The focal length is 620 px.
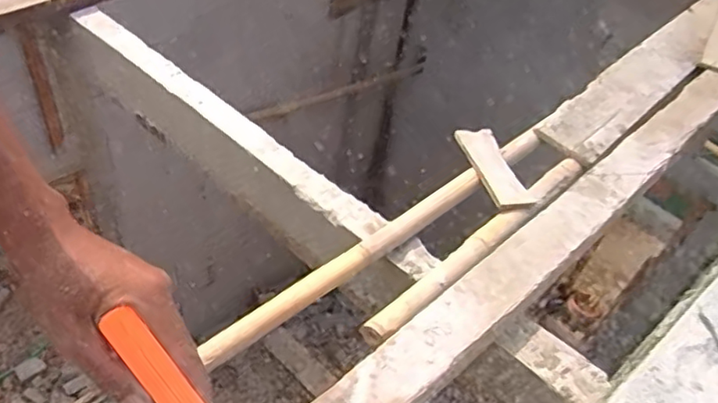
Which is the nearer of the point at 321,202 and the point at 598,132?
the point at 321,202

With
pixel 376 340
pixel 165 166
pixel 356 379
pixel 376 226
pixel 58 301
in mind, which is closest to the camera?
pixel 58 301

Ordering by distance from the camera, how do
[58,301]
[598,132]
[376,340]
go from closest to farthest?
[58,301], [376,340], [598,132]

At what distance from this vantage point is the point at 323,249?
1.552m

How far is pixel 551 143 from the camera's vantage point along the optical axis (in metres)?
1.727

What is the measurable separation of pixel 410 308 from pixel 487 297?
0.508ft

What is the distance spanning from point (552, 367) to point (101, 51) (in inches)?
66.16

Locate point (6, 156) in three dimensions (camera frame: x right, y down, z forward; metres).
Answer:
(-0.215, -0.028, 0.358)

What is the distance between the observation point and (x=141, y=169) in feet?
7.154

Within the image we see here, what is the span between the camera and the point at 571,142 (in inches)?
67.84

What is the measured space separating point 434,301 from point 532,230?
32.9cm

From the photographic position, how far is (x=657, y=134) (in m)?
1.699

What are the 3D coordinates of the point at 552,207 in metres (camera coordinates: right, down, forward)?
(0.442, 0.015, 1.480)

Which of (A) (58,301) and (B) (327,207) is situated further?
(B) (327,207)

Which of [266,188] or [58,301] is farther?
[266,188]

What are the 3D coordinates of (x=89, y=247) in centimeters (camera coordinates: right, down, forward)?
(-16.4, 2.8, 36.0)

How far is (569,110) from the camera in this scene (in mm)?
1803

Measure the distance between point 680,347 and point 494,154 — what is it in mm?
1133

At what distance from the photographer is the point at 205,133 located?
1.708 metres

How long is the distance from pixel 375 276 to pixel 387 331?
1.079 feet

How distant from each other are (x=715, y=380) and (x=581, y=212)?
1041 mm

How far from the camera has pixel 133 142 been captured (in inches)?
85.49

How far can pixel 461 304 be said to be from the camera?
1.239 metres
